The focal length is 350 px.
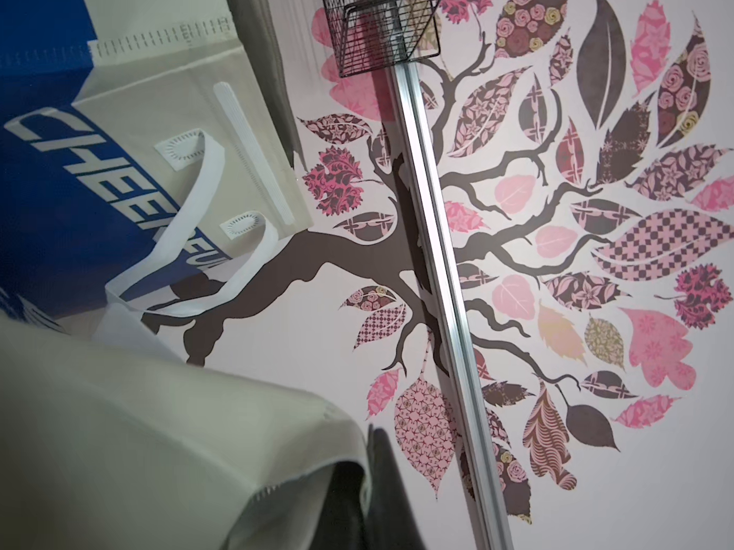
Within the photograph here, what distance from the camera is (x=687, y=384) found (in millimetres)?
531

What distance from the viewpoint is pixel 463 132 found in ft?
1.490

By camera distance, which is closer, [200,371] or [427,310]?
[200,371]

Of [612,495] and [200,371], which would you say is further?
[612,495]

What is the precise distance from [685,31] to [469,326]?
0.448m

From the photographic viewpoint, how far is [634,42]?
0.438 m

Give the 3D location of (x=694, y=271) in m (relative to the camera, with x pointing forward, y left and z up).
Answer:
(0.499, -0.453, 0.006)

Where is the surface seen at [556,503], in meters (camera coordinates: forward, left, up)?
(0.562, -0.283, -0.318)

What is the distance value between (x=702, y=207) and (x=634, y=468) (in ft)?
1.197

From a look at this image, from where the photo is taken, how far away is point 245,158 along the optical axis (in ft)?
0.761

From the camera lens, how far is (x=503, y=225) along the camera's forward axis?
479mm

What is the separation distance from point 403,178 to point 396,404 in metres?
0.301

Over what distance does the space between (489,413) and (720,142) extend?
0.461 meters

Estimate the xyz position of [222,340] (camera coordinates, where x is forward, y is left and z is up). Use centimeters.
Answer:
(49.5, 20.1, -8.3)

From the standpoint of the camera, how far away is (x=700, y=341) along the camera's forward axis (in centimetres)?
52.0

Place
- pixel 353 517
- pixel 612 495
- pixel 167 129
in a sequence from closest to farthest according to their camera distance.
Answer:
pixel 353 517, pixel 167 129, pixel 612 495

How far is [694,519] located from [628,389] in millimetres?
231

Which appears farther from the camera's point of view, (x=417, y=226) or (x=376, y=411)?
(x=376, y=411)

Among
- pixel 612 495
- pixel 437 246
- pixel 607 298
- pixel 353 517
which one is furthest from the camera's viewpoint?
pixel 612 495

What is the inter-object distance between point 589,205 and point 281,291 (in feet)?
1.417

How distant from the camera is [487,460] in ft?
1.719

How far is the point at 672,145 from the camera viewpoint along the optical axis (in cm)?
46.5

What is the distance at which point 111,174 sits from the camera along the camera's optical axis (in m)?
0.197
